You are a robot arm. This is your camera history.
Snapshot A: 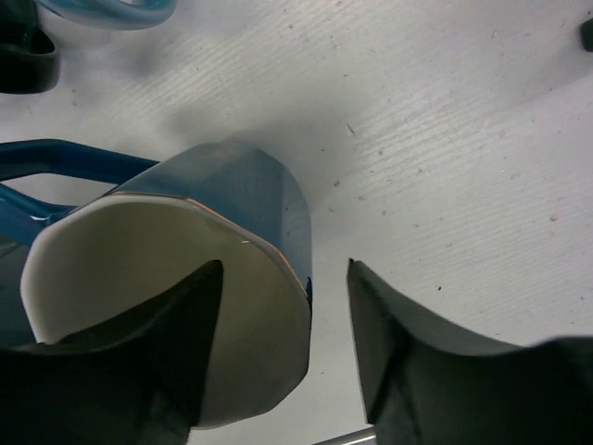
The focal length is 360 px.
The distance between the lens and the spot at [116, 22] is 11.4 cm.
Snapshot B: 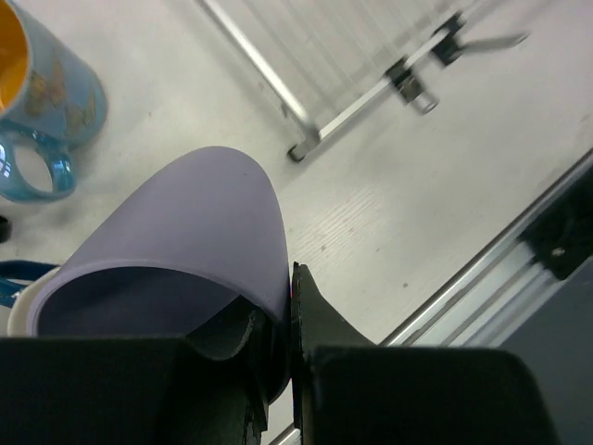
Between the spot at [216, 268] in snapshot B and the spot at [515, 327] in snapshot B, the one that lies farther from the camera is the spot at [515, 327] in snapshot B.
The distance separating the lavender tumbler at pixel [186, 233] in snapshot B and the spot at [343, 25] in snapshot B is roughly 30.8 cm.
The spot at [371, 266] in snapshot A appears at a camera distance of 22.0 cm.
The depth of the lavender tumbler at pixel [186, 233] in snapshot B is 10.1 cm.
